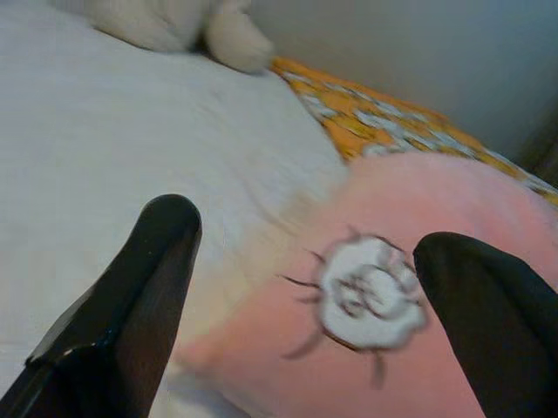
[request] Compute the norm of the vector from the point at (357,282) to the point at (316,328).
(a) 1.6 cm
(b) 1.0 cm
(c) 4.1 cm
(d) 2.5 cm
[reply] (c)
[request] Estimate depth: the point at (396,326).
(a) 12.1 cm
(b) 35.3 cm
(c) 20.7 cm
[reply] (c)
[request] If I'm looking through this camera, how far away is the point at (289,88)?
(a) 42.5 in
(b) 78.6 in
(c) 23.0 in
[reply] (a)
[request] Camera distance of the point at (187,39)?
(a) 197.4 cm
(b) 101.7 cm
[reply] (b)
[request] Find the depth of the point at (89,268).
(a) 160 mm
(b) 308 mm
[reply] (b)
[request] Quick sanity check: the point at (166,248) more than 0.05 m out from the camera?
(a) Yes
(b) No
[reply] (a)
